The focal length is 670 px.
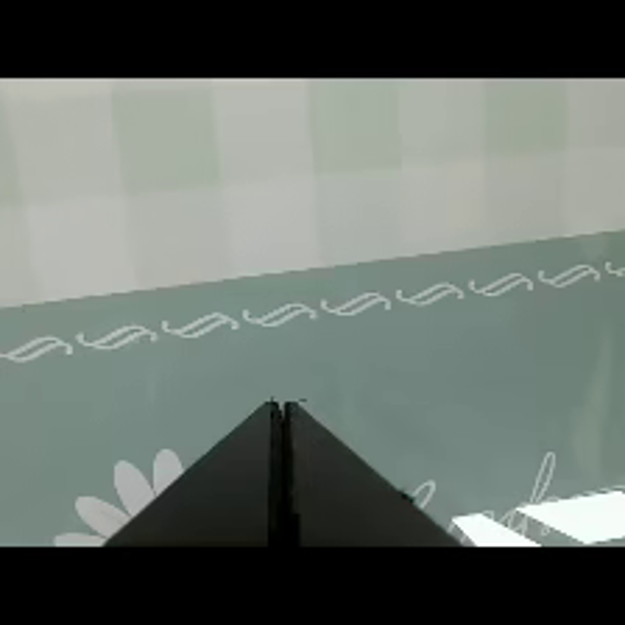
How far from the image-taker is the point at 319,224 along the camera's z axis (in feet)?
0.95

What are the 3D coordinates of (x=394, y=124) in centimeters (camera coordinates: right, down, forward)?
(4.4, -8.5, 28.7)

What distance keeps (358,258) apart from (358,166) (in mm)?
40

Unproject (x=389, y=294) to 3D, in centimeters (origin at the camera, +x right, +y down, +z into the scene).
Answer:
(4.4, -1.3, 30.2)

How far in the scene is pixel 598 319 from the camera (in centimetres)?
32.5

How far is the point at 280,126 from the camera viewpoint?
27.8 centimetres

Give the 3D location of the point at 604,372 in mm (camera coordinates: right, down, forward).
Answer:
(155, 24, 332)

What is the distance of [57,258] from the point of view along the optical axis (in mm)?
270

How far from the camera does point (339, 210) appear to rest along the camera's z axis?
0.29 m

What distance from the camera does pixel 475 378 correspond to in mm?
319

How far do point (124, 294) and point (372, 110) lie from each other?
130 mm

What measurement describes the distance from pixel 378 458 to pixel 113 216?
162 millimetres

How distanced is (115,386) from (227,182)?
98 millimetres

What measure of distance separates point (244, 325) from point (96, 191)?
8.2 cm

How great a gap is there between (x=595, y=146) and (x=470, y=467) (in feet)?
0.53

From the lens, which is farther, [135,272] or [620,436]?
[620,436]

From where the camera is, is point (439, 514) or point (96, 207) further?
point (439, 514)

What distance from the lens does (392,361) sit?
12.14 inches

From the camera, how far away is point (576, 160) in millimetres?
306

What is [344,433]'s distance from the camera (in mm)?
311

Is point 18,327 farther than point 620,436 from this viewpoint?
No
